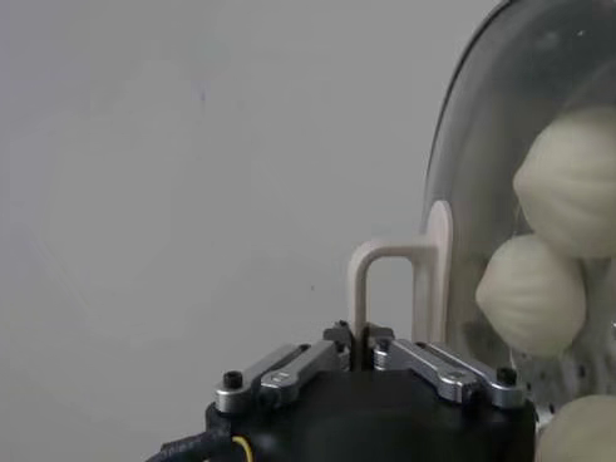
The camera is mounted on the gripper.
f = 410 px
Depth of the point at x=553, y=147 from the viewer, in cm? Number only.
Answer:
22.4
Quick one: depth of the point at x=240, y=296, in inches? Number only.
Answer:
20.4
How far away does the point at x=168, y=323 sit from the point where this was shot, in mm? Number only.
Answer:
527
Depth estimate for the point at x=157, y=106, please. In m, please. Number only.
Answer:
0.500
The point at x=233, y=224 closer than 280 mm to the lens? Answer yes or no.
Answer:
No.
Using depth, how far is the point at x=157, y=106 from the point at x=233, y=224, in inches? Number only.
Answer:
6.5
